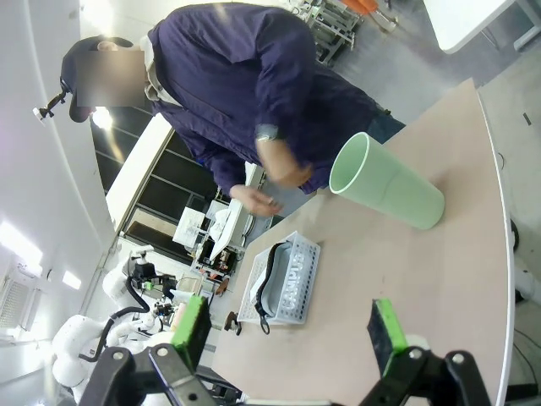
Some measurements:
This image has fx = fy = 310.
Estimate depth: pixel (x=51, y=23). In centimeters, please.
From where the picture was taken, pixel (x=51, y=23) is about 169.6 cm away.
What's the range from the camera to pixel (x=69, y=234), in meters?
The depth of pixel (x=69, y=234) is 3.450 m.
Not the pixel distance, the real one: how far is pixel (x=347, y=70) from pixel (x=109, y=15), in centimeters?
The vector from pixel (x=347, y=70) to pixel (x=109, y=15) has a length of 332.0 cm.
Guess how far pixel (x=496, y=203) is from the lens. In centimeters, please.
The distance from the camera to pixel (x=496, y=203) is 30.9 cm.
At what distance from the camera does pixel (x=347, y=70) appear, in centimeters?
The distance between the lens and pixel (x=347, y=70) is 376.6 cm.
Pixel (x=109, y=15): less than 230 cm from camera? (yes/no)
No
